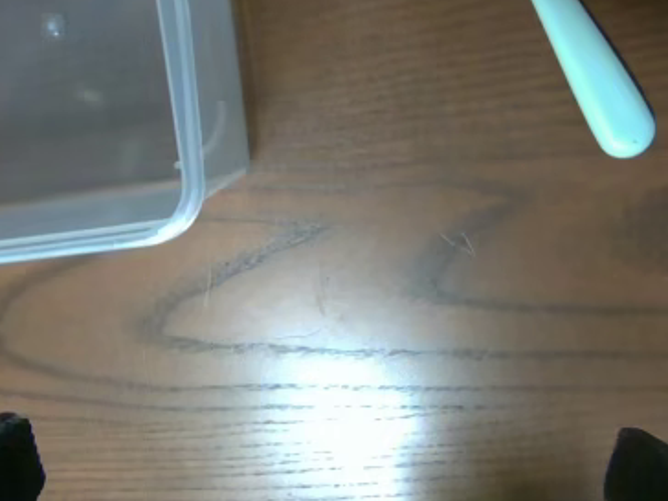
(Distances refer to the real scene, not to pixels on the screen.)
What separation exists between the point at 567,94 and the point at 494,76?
0.031m

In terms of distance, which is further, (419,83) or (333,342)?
(333,342)

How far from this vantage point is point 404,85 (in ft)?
0.837

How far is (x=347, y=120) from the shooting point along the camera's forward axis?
0.262 m

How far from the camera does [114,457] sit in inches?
12.53

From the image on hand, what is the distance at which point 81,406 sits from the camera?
1.031 feet

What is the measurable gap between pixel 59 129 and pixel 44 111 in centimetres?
1.1

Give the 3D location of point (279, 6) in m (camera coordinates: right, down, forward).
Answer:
(-0.023, -0.105, 0.255)

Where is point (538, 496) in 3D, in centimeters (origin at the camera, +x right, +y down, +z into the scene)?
(9.8, 11.8, 28.8)

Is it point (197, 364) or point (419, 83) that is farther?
point (197, 364)

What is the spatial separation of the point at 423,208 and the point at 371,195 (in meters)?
0.023

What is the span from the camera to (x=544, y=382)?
0.901 ft

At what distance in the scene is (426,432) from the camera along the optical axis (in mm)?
288

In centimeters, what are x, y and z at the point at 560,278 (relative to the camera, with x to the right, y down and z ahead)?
(9.9, 1.2, 26.3)

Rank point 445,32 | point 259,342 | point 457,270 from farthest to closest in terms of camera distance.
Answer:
point 259,342, point 457,270, point 445,32

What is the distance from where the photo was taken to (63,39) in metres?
0.271

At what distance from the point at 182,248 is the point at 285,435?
0.107m

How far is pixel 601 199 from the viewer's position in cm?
25.4

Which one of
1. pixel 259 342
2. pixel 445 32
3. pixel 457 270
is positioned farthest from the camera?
pixel 259 342

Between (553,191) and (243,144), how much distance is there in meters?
0.136

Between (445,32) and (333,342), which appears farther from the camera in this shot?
(333,342)

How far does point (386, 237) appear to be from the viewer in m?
0.271

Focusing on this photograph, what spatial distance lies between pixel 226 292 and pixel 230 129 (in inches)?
3.10
